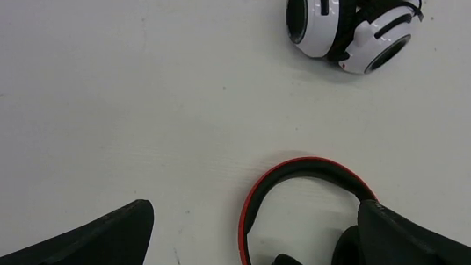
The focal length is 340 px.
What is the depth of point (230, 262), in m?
0.390
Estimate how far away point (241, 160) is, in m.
0.407
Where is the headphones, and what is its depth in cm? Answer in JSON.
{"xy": [342, 25], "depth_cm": 35.9}
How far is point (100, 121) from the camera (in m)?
0.380
